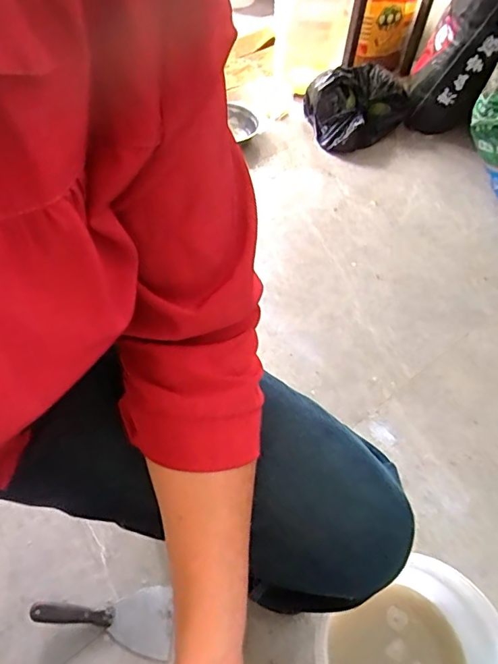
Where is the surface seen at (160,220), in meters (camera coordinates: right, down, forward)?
(-0.048, -0.061, 0.273)

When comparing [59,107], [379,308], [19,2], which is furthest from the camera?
[379,308]

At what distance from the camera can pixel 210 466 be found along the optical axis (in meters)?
0.325

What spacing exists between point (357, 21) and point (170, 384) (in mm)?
1539

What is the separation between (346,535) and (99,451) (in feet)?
0.636

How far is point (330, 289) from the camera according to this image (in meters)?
1.220

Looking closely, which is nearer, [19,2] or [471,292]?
[19,2]

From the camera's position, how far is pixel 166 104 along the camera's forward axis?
0.211 m

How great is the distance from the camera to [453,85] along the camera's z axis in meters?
1.448

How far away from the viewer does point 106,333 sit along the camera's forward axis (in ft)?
0.856

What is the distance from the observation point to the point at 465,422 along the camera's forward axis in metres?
1.003

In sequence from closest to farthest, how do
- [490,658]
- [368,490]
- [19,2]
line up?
[19,2] < [368,490] < [490,658]

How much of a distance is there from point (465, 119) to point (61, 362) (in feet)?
4.745

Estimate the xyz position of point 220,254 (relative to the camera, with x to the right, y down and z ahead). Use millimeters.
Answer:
(-17, -48, 306)

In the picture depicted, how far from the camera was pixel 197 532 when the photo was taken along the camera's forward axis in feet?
1.019

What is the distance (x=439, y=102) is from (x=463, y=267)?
1.807 ft

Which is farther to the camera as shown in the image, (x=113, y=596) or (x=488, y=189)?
(x=488, y=189)

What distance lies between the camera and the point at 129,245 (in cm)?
26.7

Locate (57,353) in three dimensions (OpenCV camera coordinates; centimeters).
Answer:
(-9.4, 1.0, 24.5)

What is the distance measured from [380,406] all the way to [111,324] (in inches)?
33.52

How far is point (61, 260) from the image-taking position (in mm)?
221

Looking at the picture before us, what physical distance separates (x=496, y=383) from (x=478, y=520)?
0.312 metres

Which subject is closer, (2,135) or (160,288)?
(2,135)
